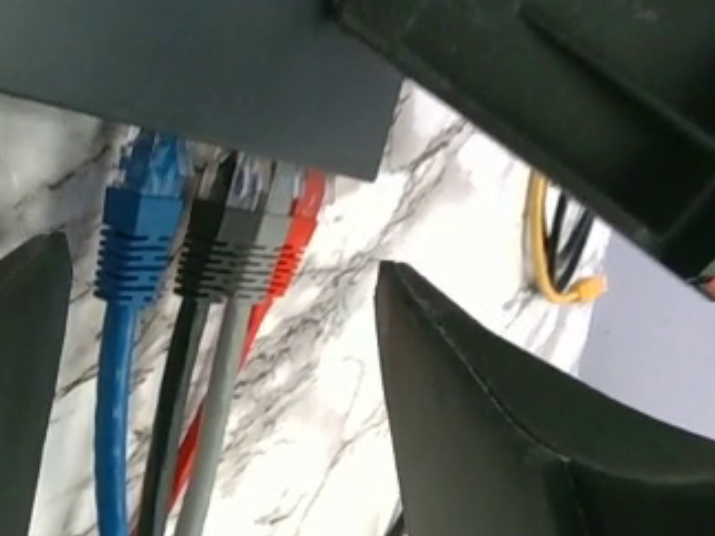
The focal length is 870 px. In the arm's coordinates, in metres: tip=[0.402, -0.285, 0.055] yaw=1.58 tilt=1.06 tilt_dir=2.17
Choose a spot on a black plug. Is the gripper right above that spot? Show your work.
Black plug: pixel (201, 239)
Spot straight below the gripper: (130, 250)
Offset right in the picture ~ 0.025 m
Offset up in the picture ~ -0.008 m
Picture right, in the arm's axes = (cos(yaw), sin(yaw)) = (cos(1.58), sin(1.58)) = (-0.009, 1.000)
Picture up, in the arm's axes = (-sin(yaw), cos(yaw)) = (-1.000, -0.009)
Move = offset right * picture right + offset up * picture up = 0.025 * (-0.009, 1.000) + (-0.008) * (-1.000, -0.009) = (0.008, 0.025) m
New position = tip + move = (0.402, -0.285) + (0.008, 0.025) = (0.410, -0.260) m
Distance to move = sqrt(0.008**2 + 0.025**2) = 0.026 m
Lined up (within 0.02 m)? 0.026 >= 0.02, so no
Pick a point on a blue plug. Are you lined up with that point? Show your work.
Blue plug: pixel (137, 228)
Spot straight below the gripper: (130, 250)
Offset right in the picture ~ 0.001 m
Offset up in the picture ~ 0.005 m
Picture right, in the arm's axes = (cos(yaw), sin(yaw)) = (cos(1.58), sin(1.58)) = (-0.009, 1.000)
Picture up, in the arm's axes = (-sin(yaw), cos(yaw)) = (-1.000, -0.009)
Move = offset right * picture right + offset up * picture up = 0.001 * (-0.009, 1.000) + 0.005 * (-1.000, -0.009) = (-0.005, 0.001) m
New position = tip + move = (0.402, -0.285) + (-0.005, 0.001) = (0.397, -0.284) m
Distance to move = sqrt((-0.005)**2 + 0.001**2) = 0.005 m
Lined up (within 0.02 m)? 0.005 < 0.02, so yes
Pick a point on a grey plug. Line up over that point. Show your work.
Grey plug: pixel (248, 239)
Spot straight below the gripper: (130, 250)
Offset right in the picture ~ 0.036 m
Offset up in the picture ~ -0.011 m
Picture right, in the arm's axes = (cos(yaw), sin(yaw)) = (cos(1.58), sin(1.58)) = (-0.009, 1.000)
Picture up, in the arm's axes = (-sin(yaw), cos(yaw)) = (-1.000, -0.009)
Move = offset right * picture right + offset up * picture up = 0.036 * (-0.009, 1.000) + (-0.011) * (-1.000, -0.009) = (0.011, 0.036) m
New position = tip + move = (0.402, -0.285) + (0.011, 0.036) = (0.413, -0.249) m
Distance to move = sqrt(0.011**2 + 0.036**2) = 0.038 m
Already lined up (within 0.02 m)? 0.038 >= 0.02, so no
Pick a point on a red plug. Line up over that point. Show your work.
Red plug: pixel (303, 217)
Spot straight below the gripper: (130, 250)
Offset right in the picture ~ 0.060 m
Offset up in the picture ~ -0.016 m (as if seen from straight overhead; perspective puts the point's pixel above the landing spot)
Picture right, in the arm's axes = (cos(yaw), sin(yaw)) = (cos(1.58), sin(1.58)) = (-0.009, 1.000)
Picture up, in the arm's axes = (-sin(yaw), cos(yaw)) = (-1.000, -0.009)
Move = offset right * picture right + offset up * picture up = 0.060 * (-0.009, 1.000) + (-0.016) * (-1.000, -0.009) = (0.015, 0.060) m
New position = tip + move = (0.402, -0.285) + (0.015, 0.060) = (0.417, -0.225) m
Distance to move = sqrt(0.015**2 + 0.060**2) = 0.062 m
Already lined up (within 0.02 m)? 0.062 >= 0.02, so no
